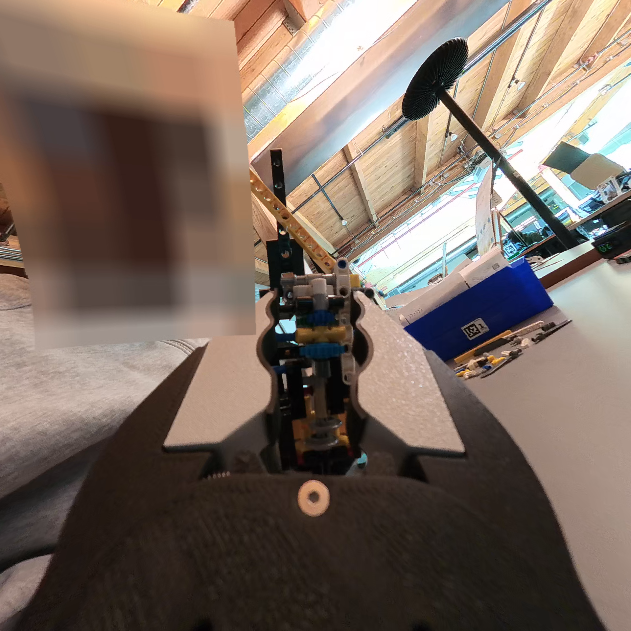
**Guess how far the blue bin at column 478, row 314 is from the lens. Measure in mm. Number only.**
520

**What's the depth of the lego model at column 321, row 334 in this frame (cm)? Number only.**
14.2

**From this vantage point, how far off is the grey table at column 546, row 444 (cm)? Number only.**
17.2

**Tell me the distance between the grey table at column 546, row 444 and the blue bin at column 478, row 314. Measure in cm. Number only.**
39.6

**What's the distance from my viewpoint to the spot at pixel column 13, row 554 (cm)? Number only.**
14.9

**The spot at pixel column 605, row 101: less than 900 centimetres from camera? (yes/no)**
Yes.

